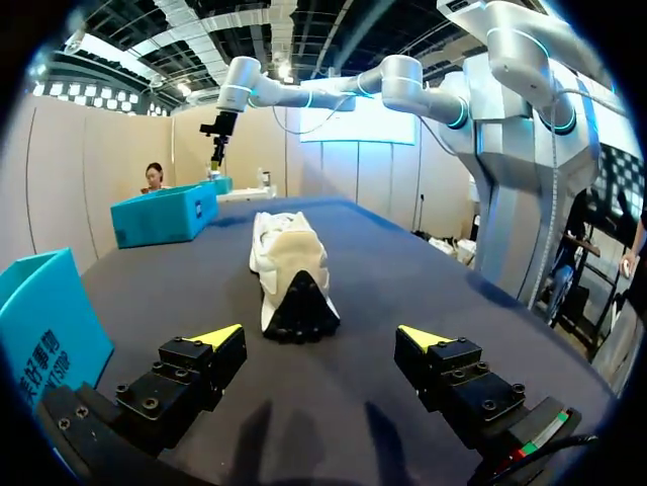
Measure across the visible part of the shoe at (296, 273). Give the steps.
Real size ≈ 7.3 cm
Edges: (260, 281), (327, 268)
Size in the image = √((327 - 260)² + (281 - 268)²) = 68 px
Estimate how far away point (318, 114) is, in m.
1.72
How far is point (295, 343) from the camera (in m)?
0.22
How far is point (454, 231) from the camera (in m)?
2.61
